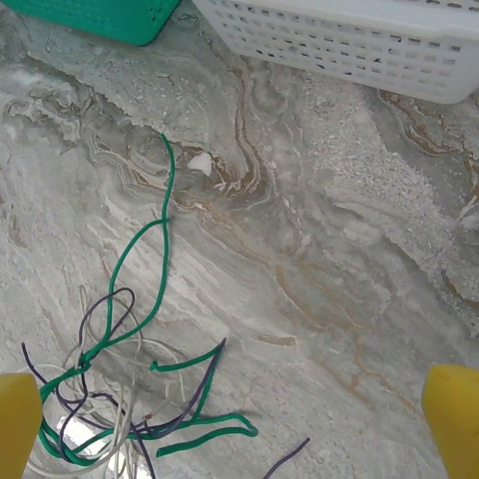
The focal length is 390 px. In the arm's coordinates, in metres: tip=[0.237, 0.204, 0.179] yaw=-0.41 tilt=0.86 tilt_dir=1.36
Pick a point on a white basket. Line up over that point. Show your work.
White basket: at (355, 45)
Going straight down, the gripper lands at: (290, 394)
Gap right in the picture ≈ 0.063 m
Gap up in the picture ≈ 0.200 m
Picture right, in the arm's axes = (cos(yaw), sin(yaw)) = (cos(-0.41), sin(-0.41)) = (0.917, -0.399)
Picture up, in the arm's axes = (-sin(yaw), cos(yaw)) = (0.399, 0.917)
Move = gap right * picture right + gap up * picture up = 0.063 * (0.917, -0.399) + 0.200 * (0.399, 0.917) = (0.138, 0.158) m
Target = tip + move = (0.237, 0.204) + (0.138, 0.158) = (0.375, 0.362) m
Distance to move = sqrt(0.138^2 + 0.158^2) = 0.210 m
Already lined up (within 0.02 m)? 0.210 >= 0.02, so no
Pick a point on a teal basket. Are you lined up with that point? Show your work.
Teal basket: at (107, 15)
Going straight down, the gripper lands at: (290, 394)
Gap right in the picture ≈ -0.122 m
Gap up in the picture ≈ 0.293 m
Picture right, in the arm's axes = (cos(yaw), sin(yaw)) = (cos(-0.41), sin(-0.41)) = (0.917, -0.399)
Picture up, in the arm's axes = (-sin(yaw), cos(yaw)) = (0.399, 0.917)
Move = gap right * picture right + gap up * picture up = -0.122 * (0.917, -0.399) + 0.293 * (0.399, 0.917) = (0.005, 0.317) m
Target = tip + move = (0.237, 0.204) + (0.005, 0.317) = (0.242, 0.521) m
Distance to move = sqrt(0.005^2 + 0.317^2) = 0.317 m
Lined up (within 0.02 m)? 0.317 >= 0.02, so no
